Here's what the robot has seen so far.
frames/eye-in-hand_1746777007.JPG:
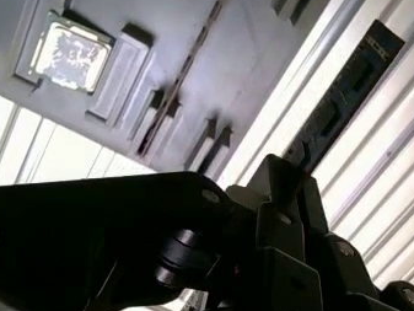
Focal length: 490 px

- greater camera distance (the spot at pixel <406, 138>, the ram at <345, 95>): the spot at pixel <406, 138>
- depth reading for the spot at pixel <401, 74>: 28 centimetres
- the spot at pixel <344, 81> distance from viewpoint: 14 centimetres
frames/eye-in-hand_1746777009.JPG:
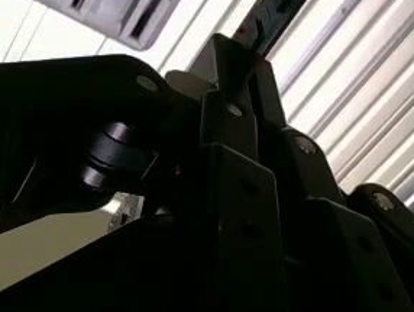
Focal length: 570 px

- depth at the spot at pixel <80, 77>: 10 centimetres
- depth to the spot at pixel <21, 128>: 9 centimetres
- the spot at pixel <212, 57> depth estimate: 14 centimetres
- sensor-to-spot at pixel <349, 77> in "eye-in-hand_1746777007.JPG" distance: 14 centimetres
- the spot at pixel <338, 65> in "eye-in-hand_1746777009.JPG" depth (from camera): 36 centimetres
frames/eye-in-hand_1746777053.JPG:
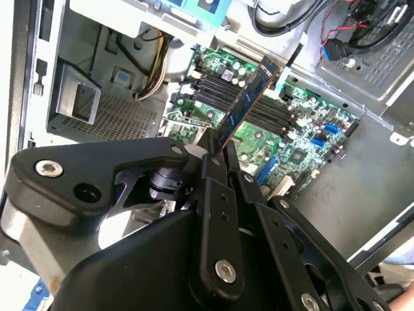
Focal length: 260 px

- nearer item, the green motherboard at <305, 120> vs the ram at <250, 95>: the ram
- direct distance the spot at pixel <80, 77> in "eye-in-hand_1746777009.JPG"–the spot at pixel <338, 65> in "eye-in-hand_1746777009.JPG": 28 centimetres
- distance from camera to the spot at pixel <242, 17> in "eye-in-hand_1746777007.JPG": 27 centimetres
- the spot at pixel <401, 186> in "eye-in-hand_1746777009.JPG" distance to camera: 42 centimetres
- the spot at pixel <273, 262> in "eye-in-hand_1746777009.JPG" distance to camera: 8 centimetres
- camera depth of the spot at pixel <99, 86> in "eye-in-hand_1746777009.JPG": 10 centimetres
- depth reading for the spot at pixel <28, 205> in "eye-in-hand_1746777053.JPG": 6 centimetres
